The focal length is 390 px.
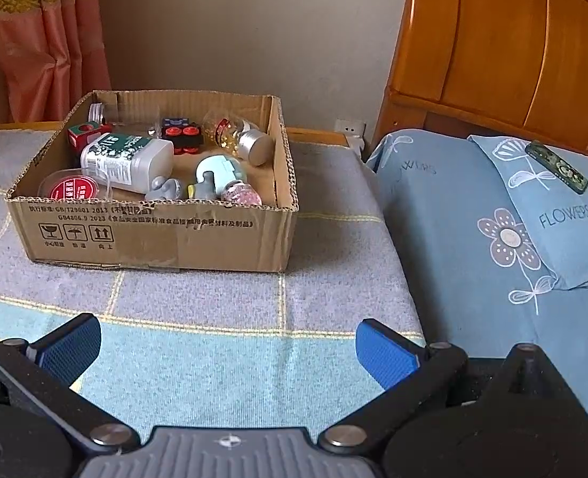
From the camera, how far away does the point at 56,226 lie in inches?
11.67

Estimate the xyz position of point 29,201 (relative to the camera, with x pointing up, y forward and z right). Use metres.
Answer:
(0.030, 0.275, -0.217)

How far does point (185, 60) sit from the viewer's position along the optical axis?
0.96 meters

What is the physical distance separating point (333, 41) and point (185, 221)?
32.35 inches

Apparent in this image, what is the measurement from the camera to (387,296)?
0.38m

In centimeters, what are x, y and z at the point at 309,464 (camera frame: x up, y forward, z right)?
(-3.3, 5.2, 0.3)

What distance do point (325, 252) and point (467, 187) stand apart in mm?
477

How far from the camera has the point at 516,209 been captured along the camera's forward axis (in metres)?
0.71

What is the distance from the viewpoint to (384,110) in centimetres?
89.2

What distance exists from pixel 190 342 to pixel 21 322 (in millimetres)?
152

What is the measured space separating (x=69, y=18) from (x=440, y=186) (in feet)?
2.67

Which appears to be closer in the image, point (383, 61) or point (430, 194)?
point (430, 194)

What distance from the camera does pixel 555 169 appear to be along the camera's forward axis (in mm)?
695

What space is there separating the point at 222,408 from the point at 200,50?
937mm

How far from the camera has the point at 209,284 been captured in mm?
350

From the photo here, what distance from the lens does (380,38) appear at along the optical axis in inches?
36.55

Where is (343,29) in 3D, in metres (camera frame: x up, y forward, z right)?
(0.531, 0.914, 0.143)

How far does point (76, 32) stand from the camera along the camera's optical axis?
656 mm

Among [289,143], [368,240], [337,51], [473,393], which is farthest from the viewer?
[337,51]

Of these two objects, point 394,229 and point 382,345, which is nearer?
point 382,345

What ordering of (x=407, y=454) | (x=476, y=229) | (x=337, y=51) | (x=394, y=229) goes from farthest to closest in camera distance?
(x=337, y=51) → (x=394, y=229) → (x=476, y=229) → (x=407, y=454)

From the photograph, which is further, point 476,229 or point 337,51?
point 337,51

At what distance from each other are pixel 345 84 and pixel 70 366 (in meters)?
1.05
